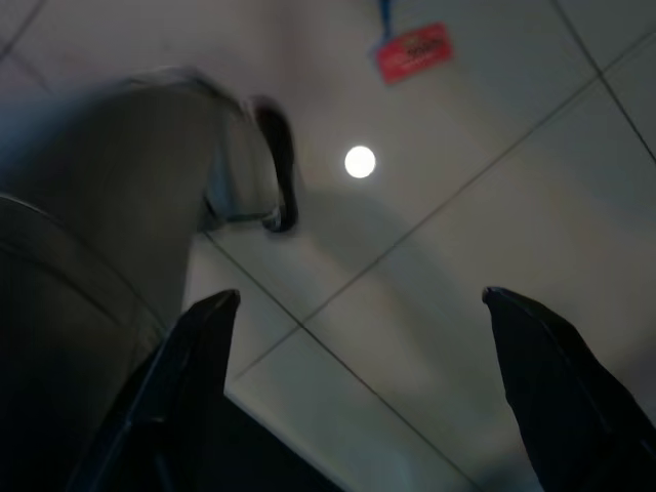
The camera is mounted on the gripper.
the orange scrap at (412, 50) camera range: 574 millimetres
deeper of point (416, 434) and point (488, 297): point (416, 434)
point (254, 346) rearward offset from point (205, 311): 615 millimetres
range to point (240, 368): 721 millimetres
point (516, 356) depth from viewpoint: 97 millimetres
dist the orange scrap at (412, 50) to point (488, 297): 542 millimetres
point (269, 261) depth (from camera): 664 millimetres
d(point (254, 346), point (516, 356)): 651 millimetres
